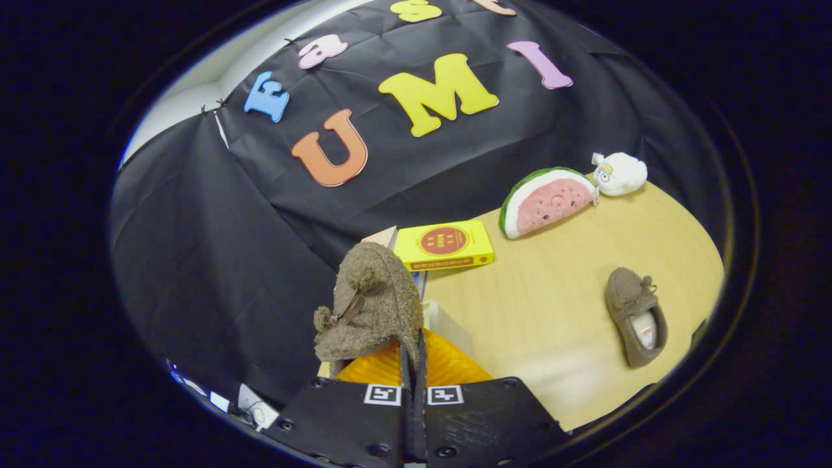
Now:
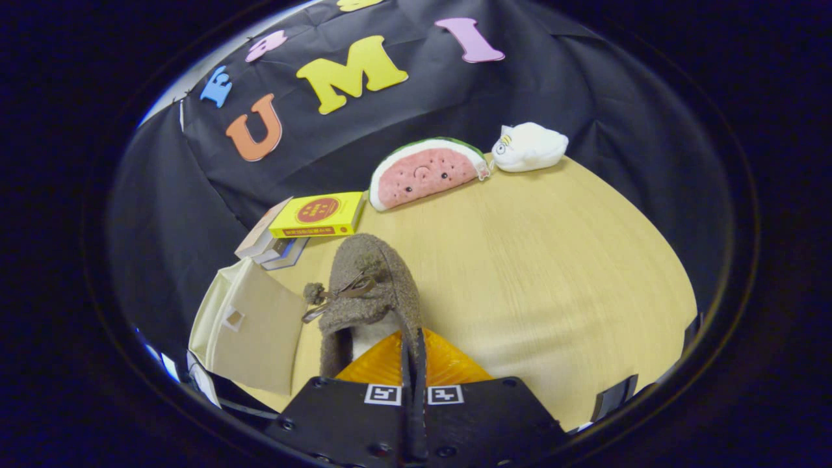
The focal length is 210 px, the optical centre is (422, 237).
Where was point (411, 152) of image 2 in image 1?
[544, 182]
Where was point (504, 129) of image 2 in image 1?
[596, 157]
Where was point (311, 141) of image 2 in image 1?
[403, 166]
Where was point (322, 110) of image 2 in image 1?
[415, 132]
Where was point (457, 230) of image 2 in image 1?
[600, 250]
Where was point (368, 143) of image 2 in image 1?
[465, 170]
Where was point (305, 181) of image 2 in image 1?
[399, 209]
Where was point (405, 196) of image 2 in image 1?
[541, 224]
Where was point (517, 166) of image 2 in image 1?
[618, 191]
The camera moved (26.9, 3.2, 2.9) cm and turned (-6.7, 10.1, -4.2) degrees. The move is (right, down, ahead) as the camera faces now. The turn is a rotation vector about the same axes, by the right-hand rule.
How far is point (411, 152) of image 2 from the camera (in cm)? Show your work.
Match in image 1: (544, 182)
Lens distortion: too large to triangulate
Depth ≈ 44.2 cm
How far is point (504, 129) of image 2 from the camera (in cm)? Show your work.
Match in image 1: (596, 157)
Lens distortion: too large to triangulate
Depth ≈ 44.5 cm
